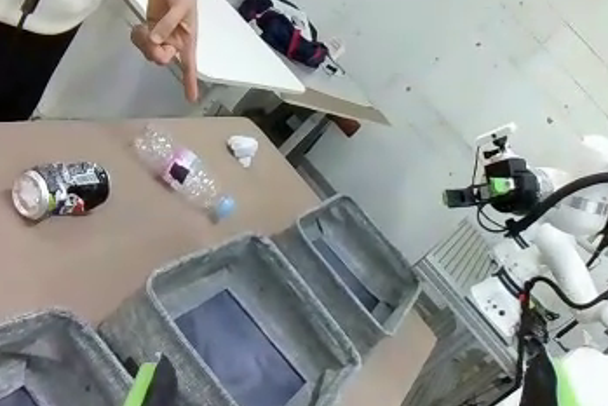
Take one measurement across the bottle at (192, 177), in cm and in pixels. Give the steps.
Physical size ≈ 17.7 cm
Endpoints: (139, 137), (234, 208)
Size in the image = √((234 - 139)² + (208 - 137)²) = 119 px
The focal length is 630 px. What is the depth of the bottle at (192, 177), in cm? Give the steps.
Distance from the camera = focal length · physical size / size in the image = 630 · 17.7 / 119 = 93.7 cm
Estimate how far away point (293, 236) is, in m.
0.89
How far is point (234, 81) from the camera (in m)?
1.43
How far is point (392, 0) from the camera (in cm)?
379.3
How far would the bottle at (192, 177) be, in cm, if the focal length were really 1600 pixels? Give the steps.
Distance from the camera = focal length · physical size / size in the image = 1600 · 17.7 / 119 = 238.0 cm
